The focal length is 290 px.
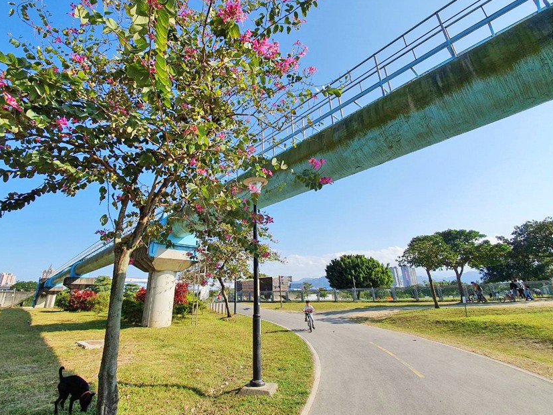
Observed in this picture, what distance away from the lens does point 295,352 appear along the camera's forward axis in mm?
11995

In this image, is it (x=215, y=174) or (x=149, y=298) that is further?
(x=149, y=298)

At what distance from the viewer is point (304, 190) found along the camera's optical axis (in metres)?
9.92

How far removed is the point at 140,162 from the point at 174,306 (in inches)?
796

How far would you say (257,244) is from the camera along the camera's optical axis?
17.7 feet

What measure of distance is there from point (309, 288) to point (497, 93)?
149 ft

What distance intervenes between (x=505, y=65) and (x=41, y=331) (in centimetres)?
2382

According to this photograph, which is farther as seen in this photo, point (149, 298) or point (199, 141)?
point (149, 298)

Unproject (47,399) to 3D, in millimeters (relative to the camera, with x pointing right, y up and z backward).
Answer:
(-5102, -4259, -6358)

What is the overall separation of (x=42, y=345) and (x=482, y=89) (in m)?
18.3

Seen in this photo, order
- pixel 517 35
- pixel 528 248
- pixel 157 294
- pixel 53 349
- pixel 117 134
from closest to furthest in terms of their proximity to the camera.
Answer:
pixel 117 134 < pixel 517 35 < pixel 53 349 < pixel 157 294 < pixel 528 248

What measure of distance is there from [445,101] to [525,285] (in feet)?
96.1

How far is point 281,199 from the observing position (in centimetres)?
1083

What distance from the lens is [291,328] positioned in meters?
18.8

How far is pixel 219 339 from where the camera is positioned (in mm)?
14652

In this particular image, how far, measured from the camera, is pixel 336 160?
8296 millimetres

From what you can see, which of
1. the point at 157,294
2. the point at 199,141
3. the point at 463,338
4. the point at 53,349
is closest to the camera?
the point at 199,141

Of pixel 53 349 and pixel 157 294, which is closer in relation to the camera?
pixel 53 349

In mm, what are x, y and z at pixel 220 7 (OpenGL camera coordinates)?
(-847, 3022, -4170)

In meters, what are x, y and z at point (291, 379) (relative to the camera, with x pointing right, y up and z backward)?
(0.39, -4.84, -8.55)

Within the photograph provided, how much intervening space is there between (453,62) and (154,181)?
6896 millimetres

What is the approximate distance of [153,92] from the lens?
3.10 meters

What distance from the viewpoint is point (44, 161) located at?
3447 mm
